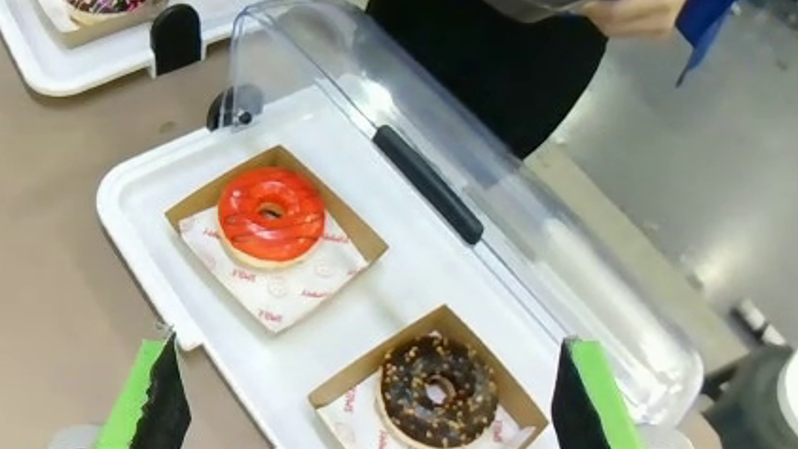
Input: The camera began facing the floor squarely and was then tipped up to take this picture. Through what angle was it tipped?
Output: Approx. 37 degrees.
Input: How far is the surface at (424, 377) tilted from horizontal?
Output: Approx. 8 degrees.
